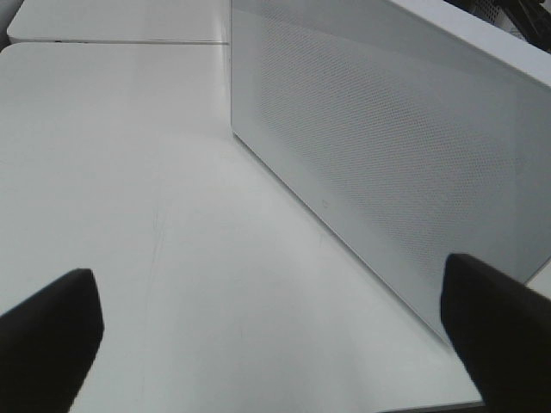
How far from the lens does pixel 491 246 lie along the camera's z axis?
0.291 metres

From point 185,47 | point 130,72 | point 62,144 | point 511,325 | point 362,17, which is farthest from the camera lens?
point 185,47

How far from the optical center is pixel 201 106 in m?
0.590

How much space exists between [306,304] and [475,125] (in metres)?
0.225

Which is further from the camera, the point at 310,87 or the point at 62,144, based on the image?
the point at 62,144

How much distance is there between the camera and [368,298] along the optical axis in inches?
16.21

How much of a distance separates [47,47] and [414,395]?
0.676 metres

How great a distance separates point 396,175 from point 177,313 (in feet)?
0.750

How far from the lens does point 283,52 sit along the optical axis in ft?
1.271

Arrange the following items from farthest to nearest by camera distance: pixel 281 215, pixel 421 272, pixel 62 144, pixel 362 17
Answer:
1. pixel 62 144
2. pixel 281 215
3. pixel 421 272
4. pixel 362 17

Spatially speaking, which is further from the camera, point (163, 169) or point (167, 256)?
point (163, 169)

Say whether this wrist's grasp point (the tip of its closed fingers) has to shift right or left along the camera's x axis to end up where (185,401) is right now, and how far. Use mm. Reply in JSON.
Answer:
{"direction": "left", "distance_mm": 70}

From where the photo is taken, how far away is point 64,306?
0.101 metres

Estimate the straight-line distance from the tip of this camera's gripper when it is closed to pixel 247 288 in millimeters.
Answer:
298

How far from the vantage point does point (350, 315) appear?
39.9 cm

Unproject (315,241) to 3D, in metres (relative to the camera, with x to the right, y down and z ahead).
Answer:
(0.044, 0.057, 0.452)

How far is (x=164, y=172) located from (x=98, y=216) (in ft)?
0.291

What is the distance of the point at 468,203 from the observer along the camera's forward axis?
0.957ft

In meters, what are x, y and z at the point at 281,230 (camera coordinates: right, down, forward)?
(0.008, 0.046, 0.458)

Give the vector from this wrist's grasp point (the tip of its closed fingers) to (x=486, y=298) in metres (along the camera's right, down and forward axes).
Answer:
(0.050, -0.006, -0.021)

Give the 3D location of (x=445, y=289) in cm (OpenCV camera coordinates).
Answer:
(4.8, 2.9, 12.0)

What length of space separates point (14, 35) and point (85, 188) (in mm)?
364

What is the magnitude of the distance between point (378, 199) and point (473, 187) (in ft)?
0.311

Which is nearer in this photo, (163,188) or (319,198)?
(319,198)

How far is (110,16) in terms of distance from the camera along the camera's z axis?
2.400ft

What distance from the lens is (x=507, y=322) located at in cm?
9.3

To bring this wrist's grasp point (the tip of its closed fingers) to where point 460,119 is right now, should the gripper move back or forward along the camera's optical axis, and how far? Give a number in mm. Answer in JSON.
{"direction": "forward", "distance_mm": 148}
